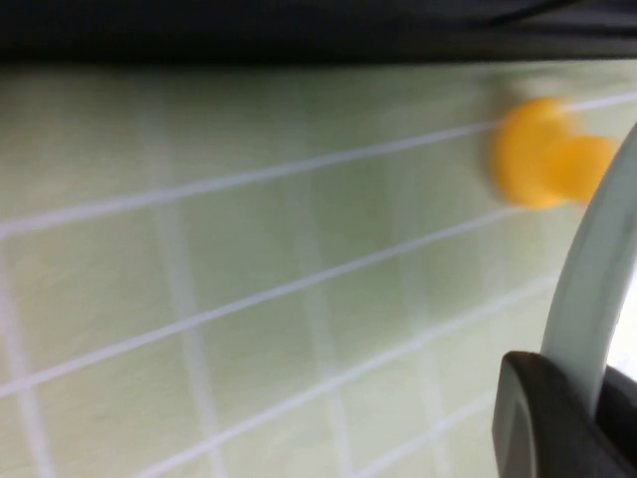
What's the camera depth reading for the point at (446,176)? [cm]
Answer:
27.4 cm
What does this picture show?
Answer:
It shows a tilted, blurry view of a greenish surface with pale grid lines, an orange object near the upper right, a dark band along the top, and a grey and black curved part at the right edge.
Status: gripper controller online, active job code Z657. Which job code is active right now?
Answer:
The active job code is Z657.
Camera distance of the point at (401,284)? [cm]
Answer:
25.8 cm
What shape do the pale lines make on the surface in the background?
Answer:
They cross each other to form a grid of four-sided cells.
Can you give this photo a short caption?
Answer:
Blurry close-up over a pale gridded surface
